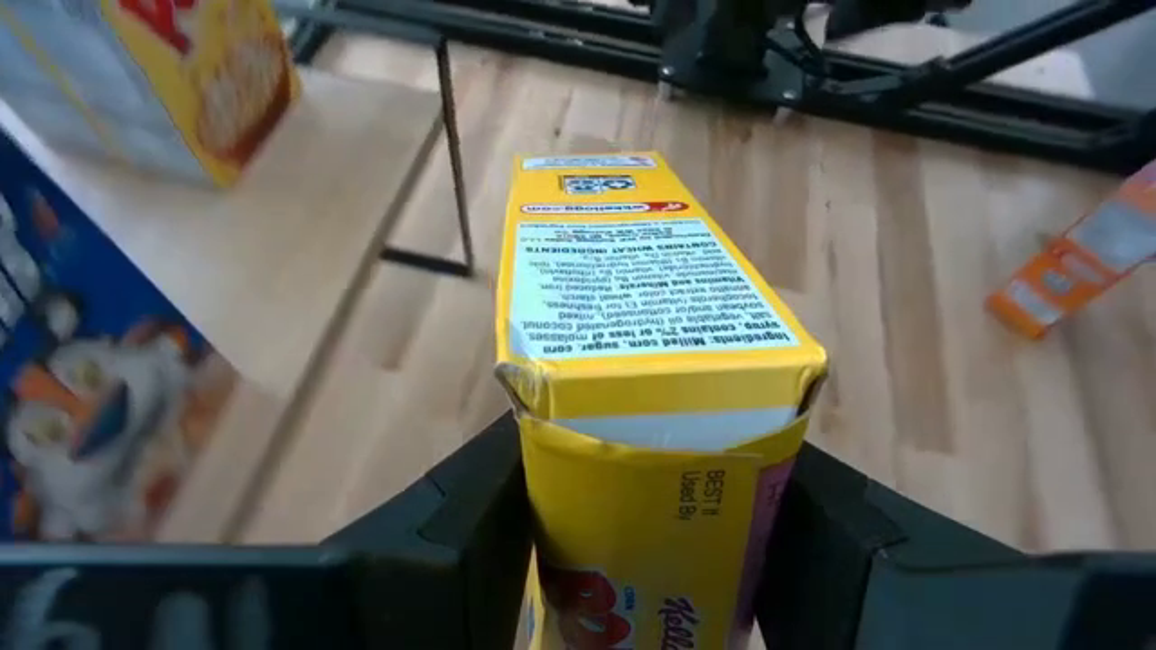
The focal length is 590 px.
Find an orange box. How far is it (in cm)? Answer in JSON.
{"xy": [1106, 244], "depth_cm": 34.7}
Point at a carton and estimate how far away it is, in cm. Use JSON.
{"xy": [663, 362], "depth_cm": 6.7}
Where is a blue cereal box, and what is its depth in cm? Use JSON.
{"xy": [118, 380], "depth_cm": 14.9}
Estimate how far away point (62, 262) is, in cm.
12.8
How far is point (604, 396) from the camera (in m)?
0.066
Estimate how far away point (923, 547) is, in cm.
5.8
